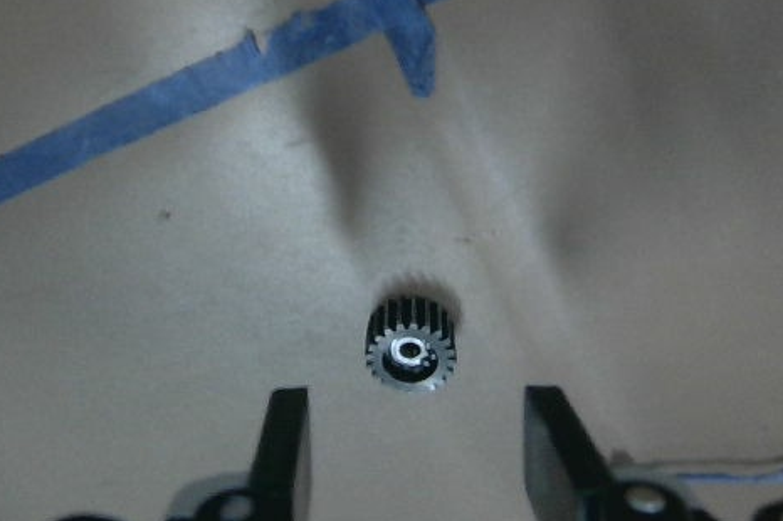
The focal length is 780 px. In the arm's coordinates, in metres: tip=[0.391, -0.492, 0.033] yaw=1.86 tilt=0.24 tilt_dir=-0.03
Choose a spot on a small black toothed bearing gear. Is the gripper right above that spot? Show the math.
Small black toothed bearing gear: at (412, 331)
Going straight down, the gripper lands at: (416, 351)
Error right in the image ≈ -0.001 m
Error up in the image ≈ 0.008 m
Image right, in the arm's axes = (cos(yaw), sin(yaw)) = (cos(1.86), sin(1.86)) = (-0.285, 0.958)
Image up, in the arm's axes = (-sin(yaw), cos(yaw)) = (-0.958, -0.285)
Move = error right × image right + error up × image up = -0.001 × (-0.285, 0.958) + 0.008 × (-0.958, -0.285) = (-0.007, -0.003) m
New position = tip + move = (0.391, -0.492) + (-0.007, -0.003) = (0.384, -0.495) m
Length of the move = √((-0.007)² + (-0.003)²) = 0.008 m
Lined up (within 0.02 m)? 0.008 < 0.02, so yes
